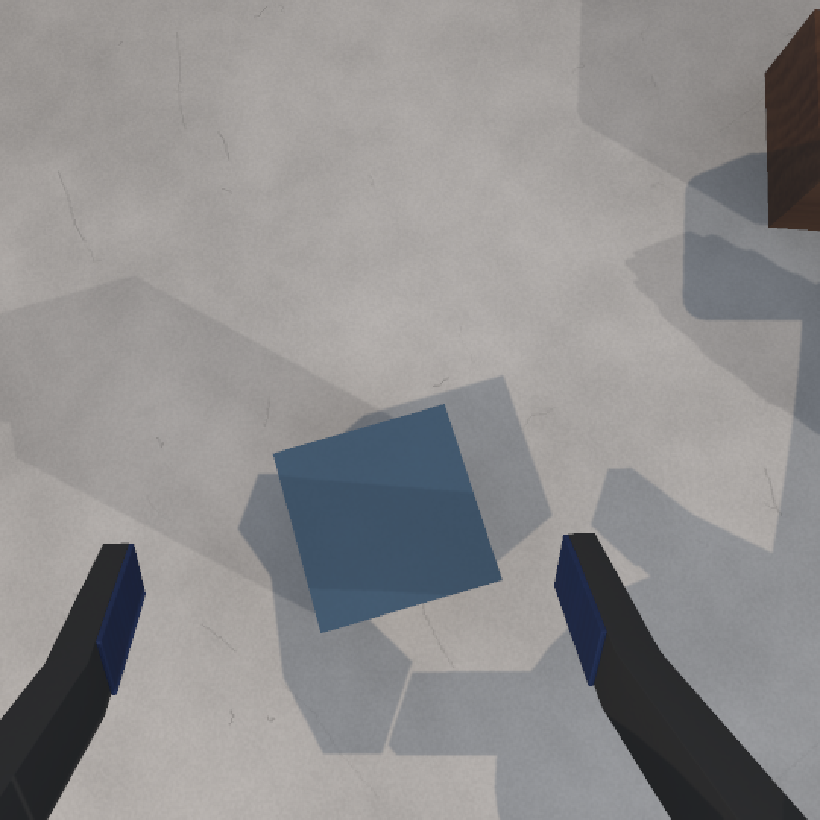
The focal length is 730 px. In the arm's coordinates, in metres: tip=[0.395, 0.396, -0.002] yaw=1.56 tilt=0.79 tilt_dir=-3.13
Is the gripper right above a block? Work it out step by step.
Block: pixel (384, 518)
Spot straight below the gripper: (348, 564)
Error right in the image ≈ 0.007 m
Error up in the image ≈ 0.008 m
Image right, in the arm's axes = (cos(yaw), sin(yaw)) = (cos(1.56), sin(1.56)) = (0.011, 1.000)
Image up, in the arm's axes = (-sin(yaw), cos(yaw)) = (-1.000, 0.011)
Move = error right × image right + error up × image up = 0.007 × (0.011, 1.000) + 0.008 × (-1.000, 0.011) = (-0.008, 0.007) m
Goal = tip + move = (0.395, 0.396) + (-0.008, 0.007) = (0.387, 0.403) m
Distance to move = √((-0.008)² + 0.007²) = 0.011 m
Lined up (within 0.02 m)? 0.011 < 0.02, so yes
